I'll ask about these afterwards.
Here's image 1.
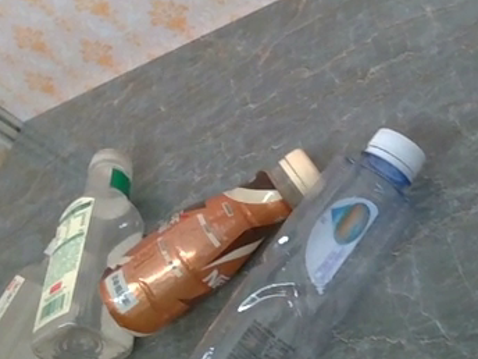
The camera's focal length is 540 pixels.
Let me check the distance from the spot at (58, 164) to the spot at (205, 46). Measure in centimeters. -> 24.4 centimetres
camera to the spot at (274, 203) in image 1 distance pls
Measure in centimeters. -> 35.5 centimetres
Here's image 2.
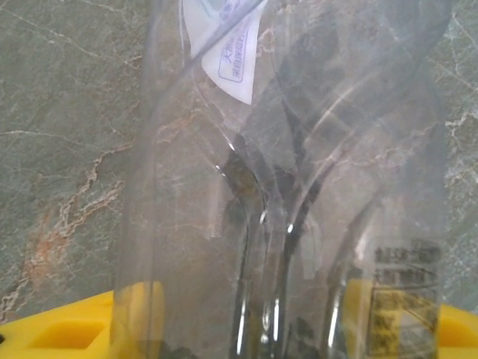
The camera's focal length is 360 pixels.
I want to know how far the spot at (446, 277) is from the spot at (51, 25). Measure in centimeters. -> 13.1 centimetres
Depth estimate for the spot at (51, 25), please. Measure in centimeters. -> 10.2 centimetres
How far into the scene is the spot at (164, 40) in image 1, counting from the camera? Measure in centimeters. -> 66.5 centimetres
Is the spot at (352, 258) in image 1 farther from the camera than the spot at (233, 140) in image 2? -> Yes
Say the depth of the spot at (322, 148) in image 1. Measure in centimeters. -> 39.6 centimetres
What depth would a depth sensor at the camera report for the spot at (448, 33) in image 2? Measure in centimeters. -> 9.8 centimetres
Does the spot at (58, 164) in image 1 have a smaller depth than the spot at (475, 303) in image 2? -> No
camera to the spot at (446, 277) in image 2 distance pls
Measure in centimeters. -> 9.4 centimetres
